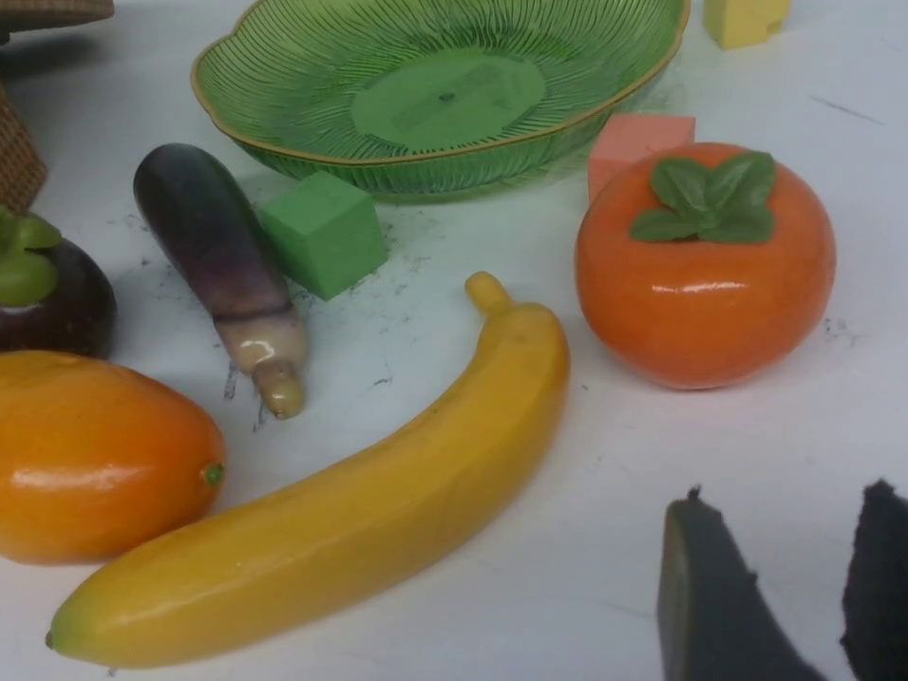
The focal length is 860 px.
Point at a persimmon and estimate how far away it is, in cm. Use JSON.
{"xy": [704, 240], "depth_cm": 26.2}
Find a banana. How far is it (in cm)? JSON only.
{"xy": [286, 558], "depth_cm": 22.5}
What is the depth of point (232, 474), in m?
0.300
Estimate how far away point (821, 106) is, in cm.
41.0
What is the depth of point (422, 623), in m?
0.247
